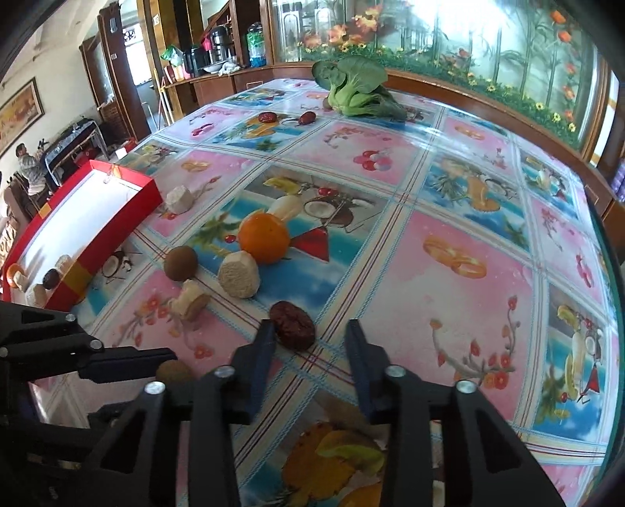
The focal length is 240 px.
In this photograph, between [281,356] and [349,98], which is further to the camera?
[349,98]

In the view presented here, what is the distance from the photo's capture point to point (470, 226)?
0.170 metres

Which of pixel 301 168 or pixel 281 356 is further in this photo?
pixel 301 168

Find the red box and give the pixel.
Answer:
(101, 238)

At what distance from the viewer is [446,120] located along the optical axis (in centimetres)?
30.8

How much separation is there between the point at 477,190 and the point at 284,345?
0.783 ft

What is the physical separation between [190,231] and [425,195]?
20.7cm

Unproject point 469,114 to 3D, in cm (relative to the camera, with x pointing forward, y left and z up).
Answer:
(32.0, -30.8, 29.0)

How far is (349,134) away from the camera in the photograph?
27.2 centimetres

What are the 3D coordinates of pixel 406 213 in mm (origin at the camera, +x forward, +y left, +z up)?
(180, -78, 41)

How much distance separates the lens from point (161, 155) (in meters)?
0.288

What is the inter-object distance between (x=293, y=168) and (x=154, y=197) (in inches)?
5.75

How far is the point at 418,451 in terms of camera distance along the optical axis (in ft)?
0.139

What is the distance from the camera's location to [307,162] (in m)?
0.233

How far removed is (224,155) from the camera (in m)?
0.256

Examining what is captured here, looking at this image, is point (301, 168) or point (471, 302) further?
point (301, 168)

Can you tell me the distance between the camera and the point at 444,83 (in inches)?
28.70

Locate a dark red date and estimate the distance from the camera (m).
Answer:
[292,324], 0.120 m

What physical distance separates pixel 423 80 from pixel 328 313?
1165mm
